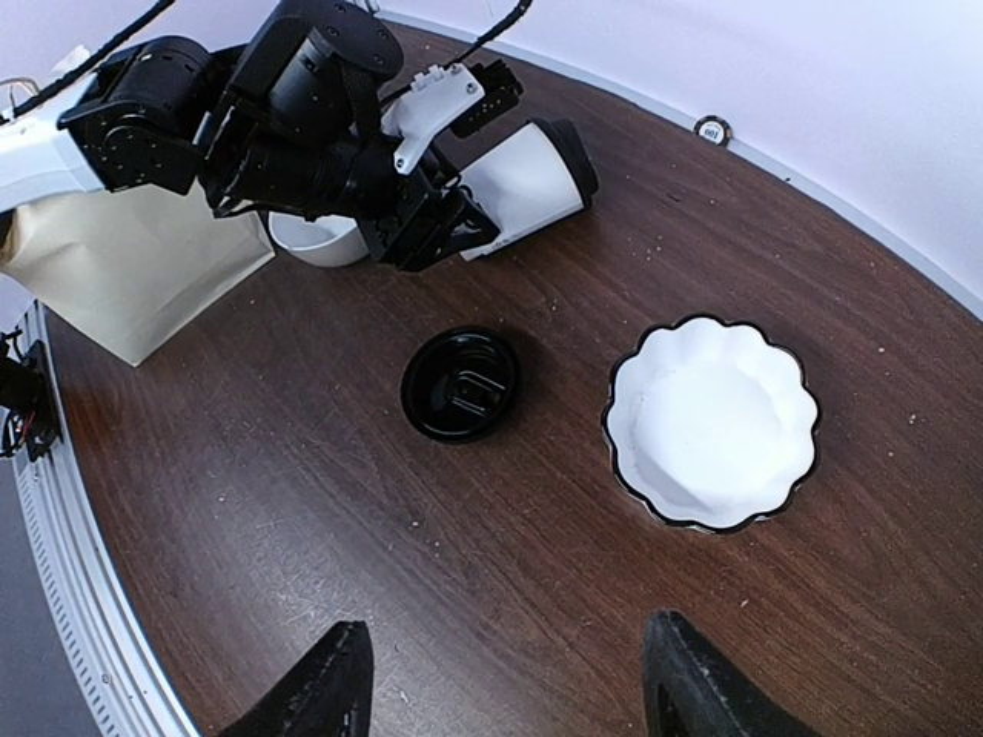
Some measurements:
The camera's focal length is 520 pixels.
**How far to the side of the end effector does the loose black lid lie?**
0.03 metres to the left

**How far to the side of the end effector does the scalloped bowl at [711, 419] lie?**
0.14 metres to the right

**gripper pushed 0.4 metres where it points... still short of the loose black lid? (Y/N)**
N

**find the forward offset of the scalloped bowl from the fingertips along the gripper's pointing direction**
approx. 0.23 metres

